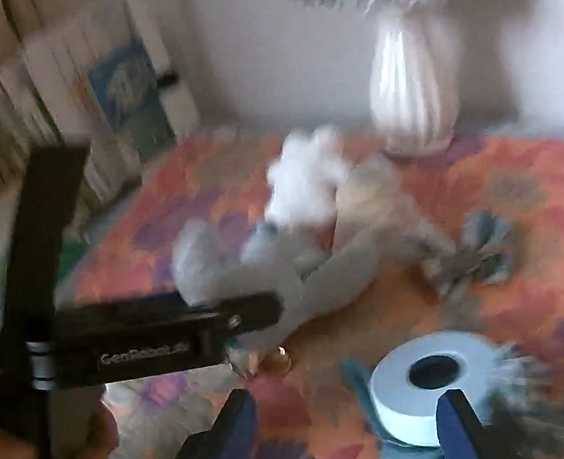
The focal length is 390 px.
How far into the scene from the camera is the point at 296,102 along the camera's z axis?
565 mm

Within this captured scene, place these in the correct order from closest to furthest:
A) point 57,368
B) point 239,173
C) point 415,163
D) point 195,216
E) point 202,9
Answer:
point 57,368, point 415,163, point 195,216, point 239,173, point 202,9

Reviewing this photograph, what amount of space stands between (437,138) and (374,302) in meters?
0.214

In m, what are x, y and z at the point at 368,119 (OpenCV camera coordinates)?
(0.110, -0.149, 0.497)

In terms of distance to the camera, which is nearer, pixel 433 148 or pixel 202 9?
pixel 433 148

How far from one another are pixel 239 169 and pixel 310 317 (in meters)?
0.283

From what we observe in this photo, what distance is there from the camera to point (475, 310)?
0.722 ft

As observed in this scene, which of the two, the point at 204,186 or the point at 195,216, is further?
the point at 204,186

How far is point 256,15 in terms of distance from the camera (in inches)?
19.62

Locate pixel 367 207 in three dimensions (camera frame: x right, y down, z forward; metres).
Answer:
(0.064, -0.018, 0.290)

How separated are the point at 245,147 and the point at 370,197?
269 mm

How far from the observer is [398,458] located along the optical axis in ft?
0.537

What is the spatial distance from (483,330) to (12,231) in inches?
9.77

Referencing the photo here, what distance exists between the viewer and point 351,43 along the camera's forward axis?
1.539 feet

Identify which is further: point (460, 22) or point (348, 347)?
point (460, 22)

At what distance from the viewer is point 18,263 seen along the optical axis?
0.408ft

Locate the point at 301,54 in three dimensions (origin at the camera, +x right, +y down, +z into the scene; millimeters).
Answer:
(19, -248, 511)

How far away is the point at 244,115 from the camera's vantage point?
0.622 meters

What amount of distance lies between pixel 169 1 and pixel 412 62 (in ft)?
1.372

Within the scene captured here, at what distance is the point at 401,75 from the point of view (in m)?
0.345

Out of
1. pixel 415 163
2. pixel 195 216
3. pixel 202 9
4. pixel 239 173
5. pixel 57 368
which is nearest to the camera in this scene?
pixel 57 368

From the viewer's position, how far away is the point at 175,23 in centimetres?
55.5

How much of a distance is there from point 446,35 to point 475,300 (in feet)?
1.136
